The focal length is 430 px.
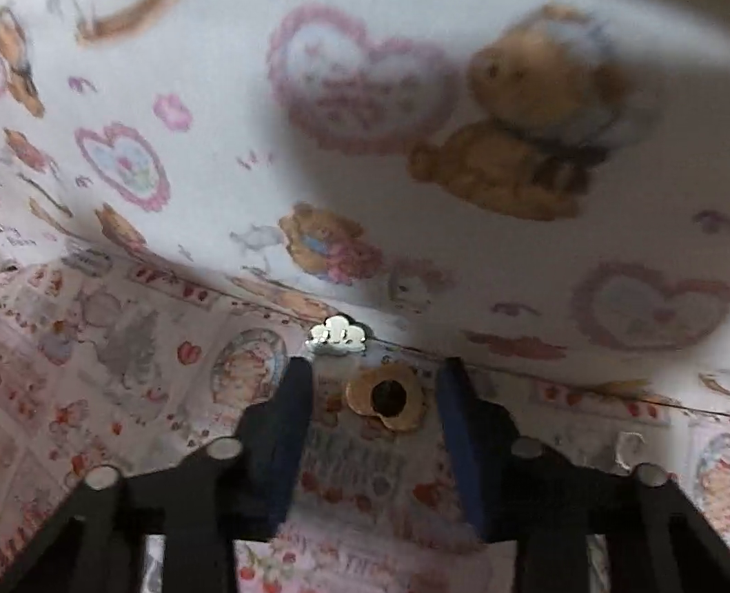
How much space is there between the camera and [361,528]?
0.359 feet

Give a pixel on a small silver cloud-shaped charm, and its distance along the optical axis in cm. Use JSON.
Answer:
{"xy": [337, 335], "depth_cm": 13.8}

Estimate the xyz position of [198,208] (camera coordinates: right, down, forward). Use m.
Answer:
(-0.041, -0.021, 0.097)

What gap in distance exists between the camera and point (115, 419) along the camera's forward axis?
13.2cm

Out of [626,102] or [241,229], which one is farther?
[241,229]

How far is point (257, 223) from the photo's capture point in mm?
93

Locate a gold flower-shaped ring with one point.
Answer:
[387, 399]

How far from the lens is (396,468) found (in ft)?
0.391

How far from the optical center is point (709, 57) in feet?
0.106

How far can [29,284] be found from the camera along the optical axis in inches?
6.89

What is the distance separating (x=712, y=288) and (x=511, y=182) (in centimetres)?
4.7

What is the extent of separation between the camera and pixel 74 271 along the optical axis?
0.177 metres

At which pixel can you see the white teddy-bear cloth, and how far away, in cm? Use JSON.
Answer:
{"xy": [240, 85], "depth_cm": 6.2}

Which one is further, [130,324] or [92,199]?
[130,324]

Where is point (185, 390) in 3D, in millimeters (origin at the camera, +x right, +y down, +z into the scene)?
(-63, 34, 138)

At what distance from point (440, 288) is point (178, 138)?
0.066 m

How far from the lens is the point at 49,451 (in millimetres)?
124

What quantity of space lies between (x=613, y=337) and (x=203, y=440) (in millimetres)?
123

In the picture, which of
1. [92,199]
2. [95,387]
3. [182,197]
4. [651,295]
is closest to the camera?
[651,295]

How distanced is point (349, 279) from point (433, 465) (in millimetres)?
63
